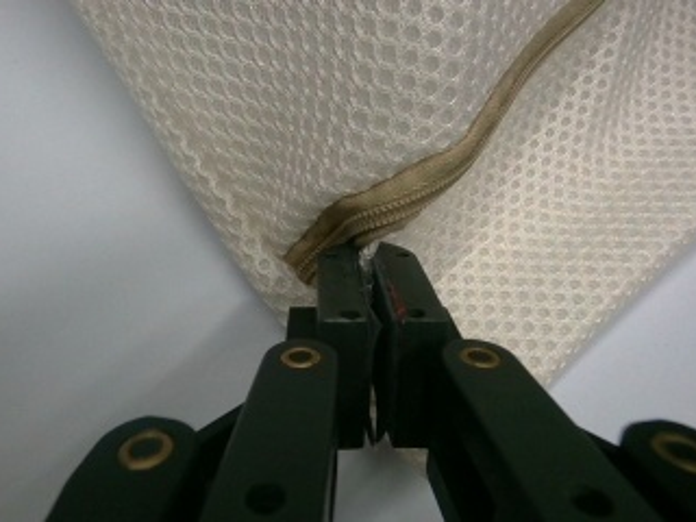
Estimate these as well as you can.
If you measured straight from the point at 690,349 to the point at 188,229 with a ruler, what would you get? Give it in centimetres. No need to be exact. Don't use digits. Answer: fourteen centimetres
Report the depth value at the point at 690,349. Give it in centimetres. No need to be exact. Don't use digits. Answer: fourteen centimetres
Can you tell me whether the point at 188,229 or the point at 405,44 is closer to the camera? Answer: the point at 405,44
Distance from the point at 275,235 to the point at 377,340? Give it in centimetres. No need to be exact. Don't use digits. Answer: three centimetres
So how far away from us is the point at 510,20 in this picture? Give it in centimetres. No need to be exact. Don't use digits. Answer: ten centimetres
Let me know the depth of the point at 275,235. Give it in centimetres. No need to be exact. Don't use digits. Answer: ten centimetres
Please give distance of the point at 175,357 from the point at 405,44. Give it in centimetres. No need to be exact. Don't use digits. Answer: nine centimetres
